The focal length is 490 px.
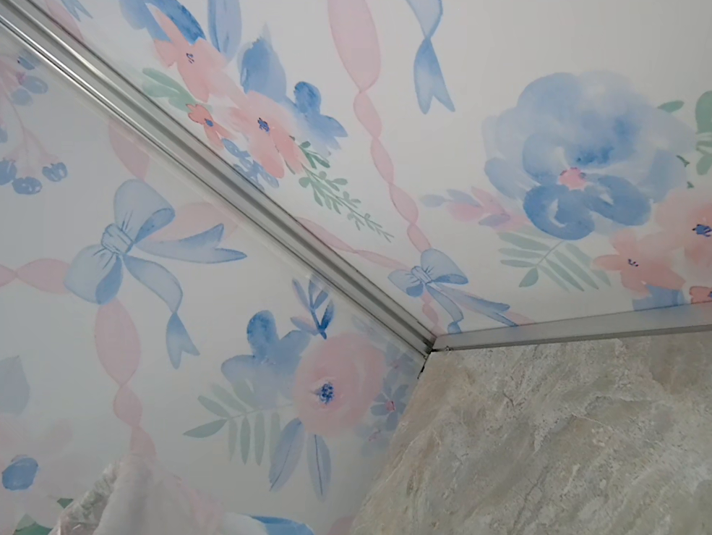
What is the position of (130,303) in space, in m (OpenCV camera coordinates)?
(-0.252, 0.043, 0.609)

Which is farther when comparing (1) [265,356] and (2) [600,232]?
(1) [265,356]

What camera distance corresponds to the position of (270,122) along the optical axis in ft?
1.768

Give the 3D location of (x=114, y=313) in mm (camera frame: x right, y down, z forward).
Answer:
(-265, 53, 599)

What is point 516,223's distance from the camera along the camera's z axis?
436mm

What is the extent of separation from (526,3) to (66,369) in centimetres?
54.9

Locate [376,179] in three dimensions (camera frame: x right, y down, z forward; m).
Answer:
(0.024, -0.082, 0.513)

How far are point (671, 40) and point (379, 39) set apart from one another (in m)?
0.201

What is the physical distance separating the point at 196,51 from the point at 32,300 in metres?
0.296

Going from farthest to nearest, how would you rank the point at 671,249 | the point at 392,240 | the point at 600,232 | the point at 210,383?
the point at 210,383 → the point at 392,240 → the point at 600,232 → the point at 671,249

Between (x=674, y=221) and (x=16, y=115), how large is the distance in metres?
0.656

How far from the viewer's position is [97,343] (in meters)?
0.586

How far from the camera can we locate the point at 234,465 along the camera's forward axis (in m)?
0.615

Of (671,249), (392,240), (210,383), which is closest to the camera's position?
(671,249)

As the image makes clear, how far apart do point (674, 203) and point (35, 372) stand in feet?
2.027

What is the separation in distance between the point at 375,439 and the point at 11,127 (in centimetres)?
54.2

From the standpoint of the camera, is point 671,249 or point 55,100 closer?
point 671,249

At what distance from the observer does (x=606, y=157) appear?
1.085 ft

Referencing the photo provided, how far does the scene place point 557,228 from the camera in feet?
1.347

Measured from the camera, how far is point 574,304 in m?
0.473

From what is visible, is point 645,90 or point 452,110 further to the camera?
point 452,110

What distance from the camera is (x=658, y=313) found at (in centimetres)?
39.8

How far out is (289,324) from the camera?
2.239ft
